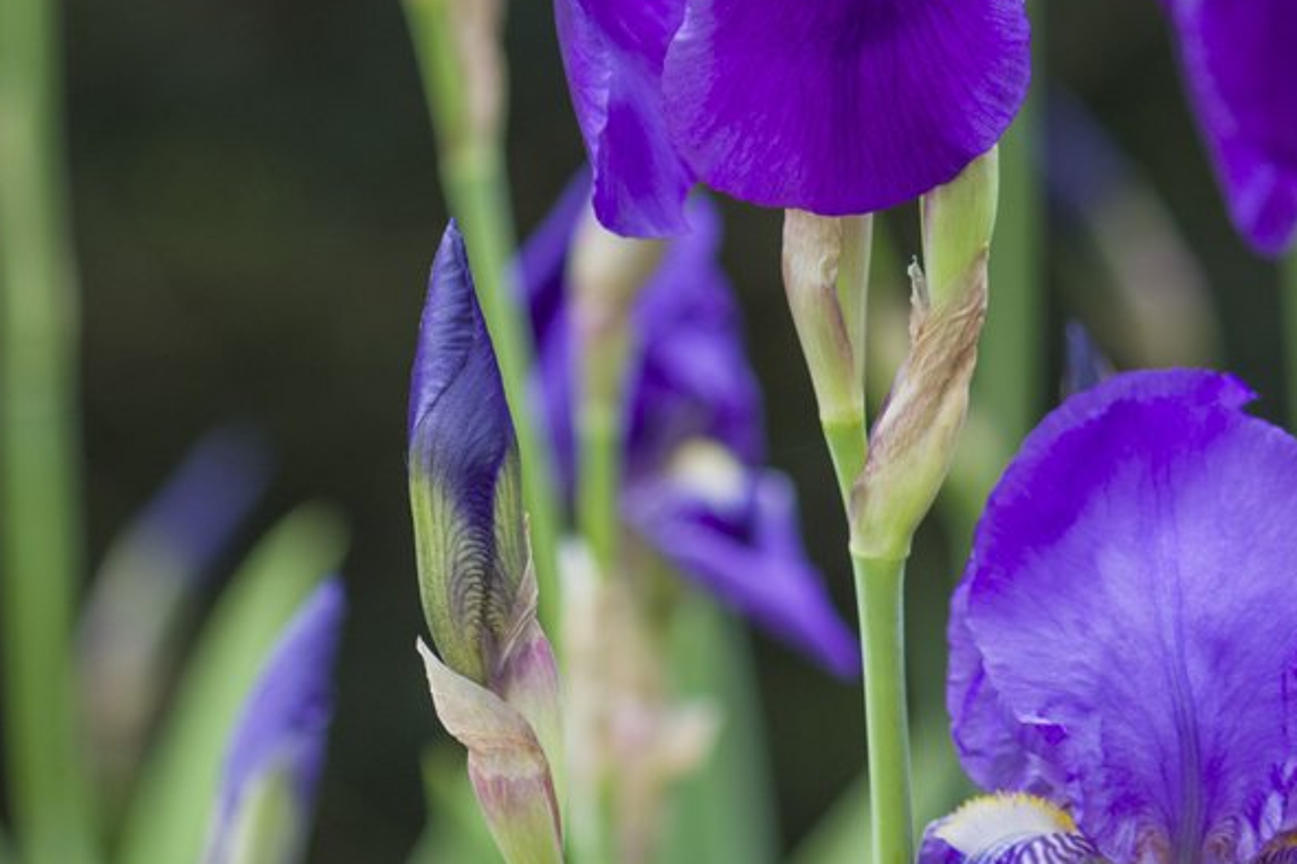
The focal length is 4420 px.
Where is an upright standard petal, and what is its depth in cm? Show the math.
Position in the image: (1150, 621)
Endpoints: (1128, 862), (1177, 372)
Size in the image = √((1177 − 1128)² + (862 − 372)²) = 492 px
Real size ≈ 6.5 cm
Depth = focal length × real size / size in the image = 4420 × 6.5 / 492 = 58.4 cm
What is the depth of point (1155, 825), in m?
0.598
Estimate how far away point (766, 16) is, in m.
0.550
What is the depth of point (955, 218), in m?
0.571
